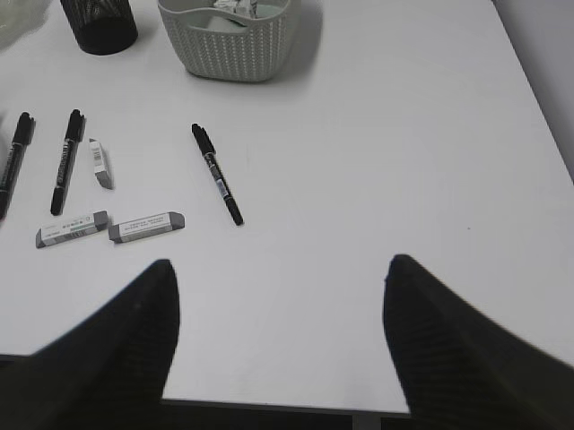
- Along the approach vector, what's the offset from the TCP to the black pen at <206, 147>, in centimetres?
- 33.7 centimetres forward.
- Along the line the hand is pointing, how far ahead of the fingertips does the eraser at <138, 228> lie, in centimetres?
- Around 24.8 centimetres forward.
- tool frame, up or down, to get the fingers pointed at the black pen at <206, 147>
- Go down.
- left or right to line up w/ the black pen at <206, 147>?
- Should be left.
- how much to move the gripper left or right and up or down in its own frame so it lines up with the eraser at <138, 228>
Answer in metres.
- Go 0.125 metres to the left and 0.114 metres down.
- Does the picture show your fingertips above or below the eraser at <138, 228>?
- The fingertips appear below the eraser at <138, 228> in the picture.
